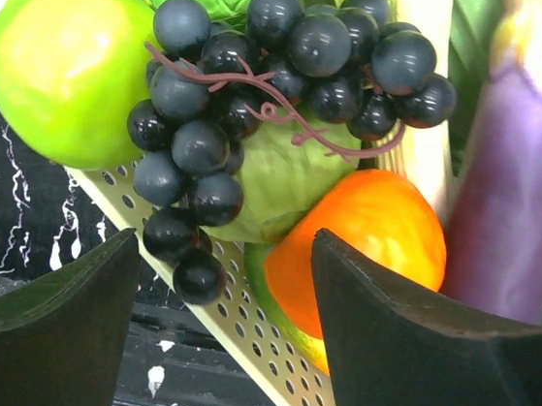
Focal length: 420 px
Straight-line range from the fingertips to the green apple at x=70, y=33: 8.6 cm.
